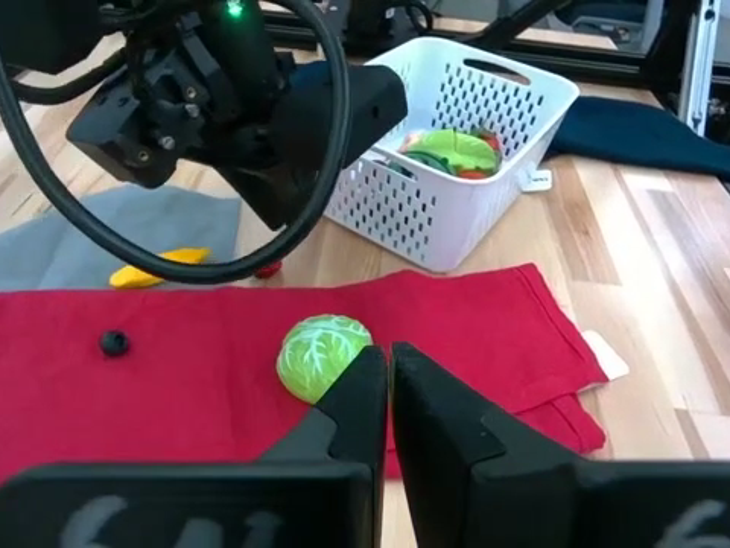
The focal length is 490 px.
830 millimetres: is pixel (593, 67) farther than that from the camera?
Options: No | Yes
No
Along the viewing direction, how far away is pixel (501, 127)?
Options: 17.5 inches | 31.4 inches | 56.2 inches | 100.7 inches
17.5 inches
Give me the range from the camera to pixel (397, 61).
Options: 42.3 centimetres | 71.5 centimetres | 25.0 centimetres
42.3 centimetres
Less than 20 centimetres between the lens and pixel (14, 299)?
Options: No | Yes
No
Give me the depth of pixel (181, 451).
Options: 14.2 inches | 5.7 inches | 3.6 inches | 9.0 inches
9.0 inches
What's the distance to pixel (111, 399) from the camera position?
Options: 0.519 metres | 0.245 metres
0.245 metres
